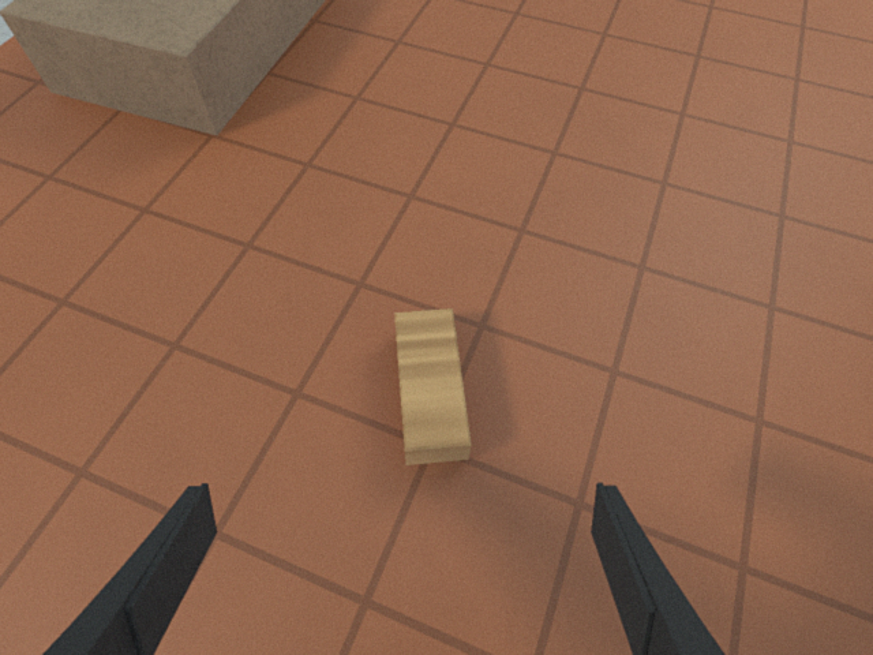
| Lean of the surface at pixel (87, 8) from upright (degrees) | 90 deg |
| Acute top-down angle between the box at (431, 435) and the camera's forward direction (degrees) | 7 deg |
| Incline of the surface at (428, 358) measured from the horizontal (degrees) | 0 deg |
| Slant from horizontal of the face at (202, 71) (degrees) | 90 deg |
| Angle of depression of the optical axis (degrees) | 59 deg |
